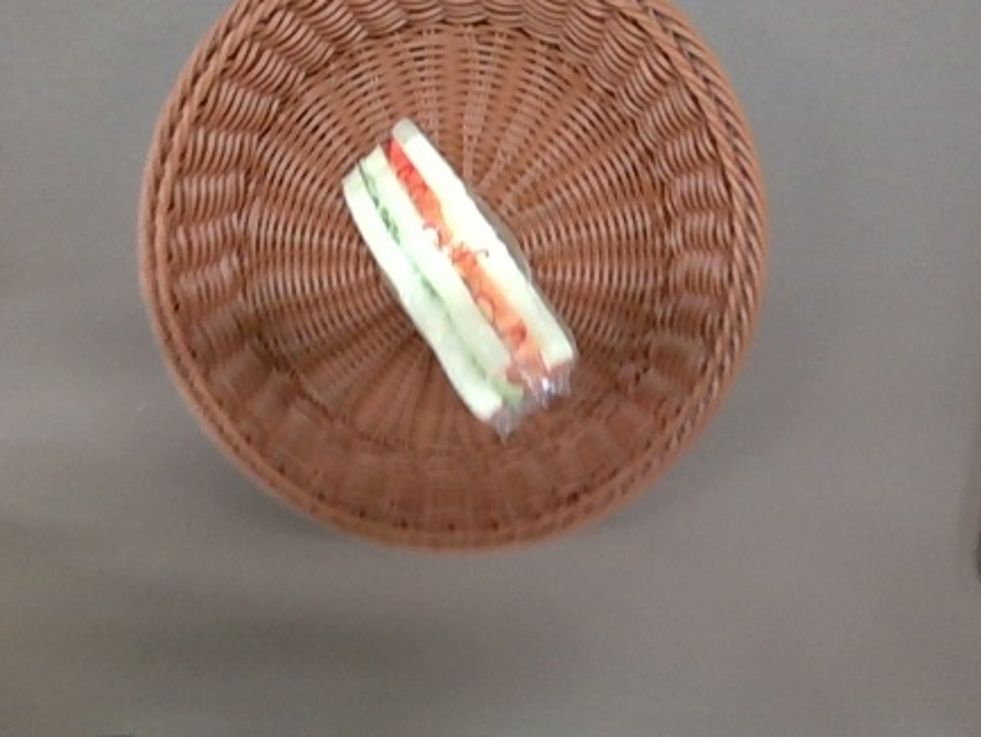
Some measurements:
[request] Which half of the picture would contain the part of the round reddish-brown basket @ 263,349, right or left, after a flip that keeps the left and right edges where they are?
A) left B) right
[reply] A
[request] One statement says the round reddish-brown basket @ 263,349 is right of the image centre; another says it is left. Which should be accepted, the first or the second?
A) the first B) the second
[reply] B
